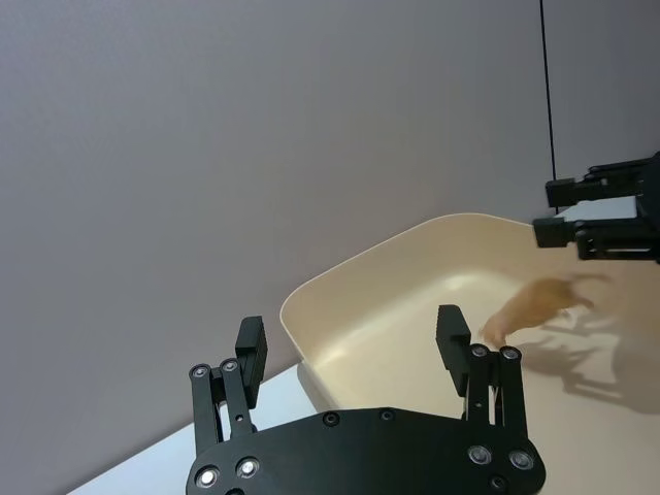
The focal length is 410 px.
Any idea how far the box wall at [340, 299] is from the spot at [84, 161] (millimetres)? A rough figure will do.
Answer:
249
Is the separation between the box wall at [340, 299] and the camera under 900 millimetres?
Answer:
yes
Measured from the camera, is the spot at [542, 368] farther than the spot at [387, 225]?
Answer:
no
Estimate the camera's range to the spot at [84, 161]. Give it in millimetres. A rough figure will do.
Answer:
284
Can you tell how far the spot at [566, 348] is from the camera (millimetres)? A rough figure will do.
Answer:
340
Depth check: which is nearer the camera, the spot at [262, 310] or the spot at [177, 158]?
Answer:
spot at [177, 158]
